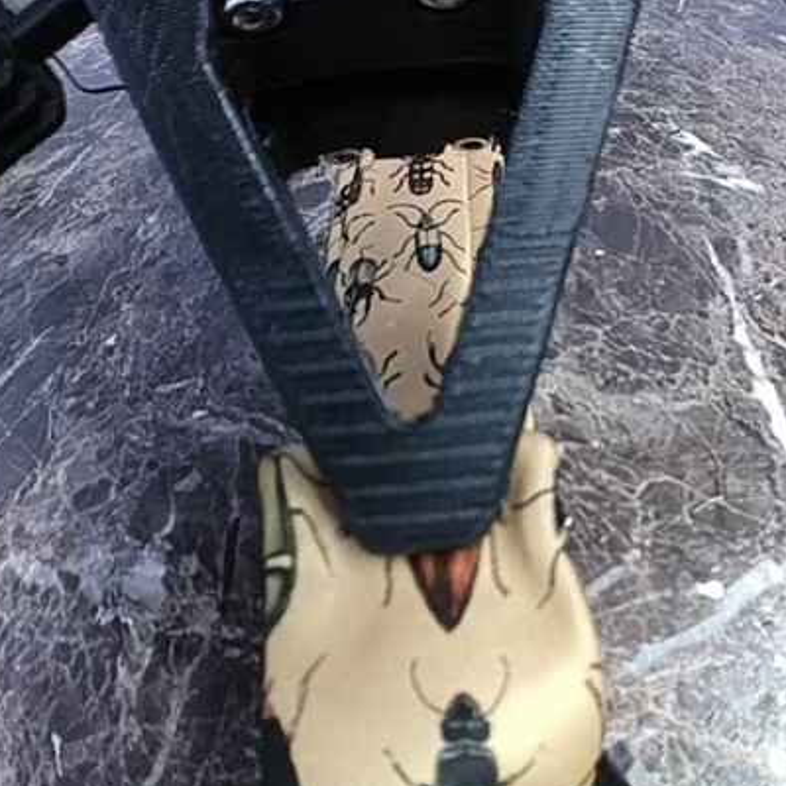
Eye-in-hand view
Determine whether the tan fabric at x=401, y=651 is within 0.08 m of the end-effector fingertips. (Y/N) Y.
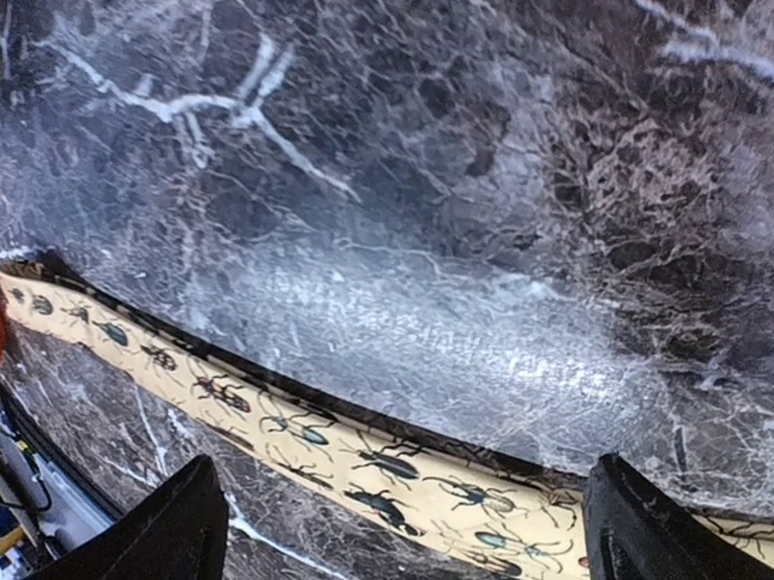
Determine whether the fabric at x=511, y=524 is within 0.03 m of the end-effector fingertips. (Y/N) N.
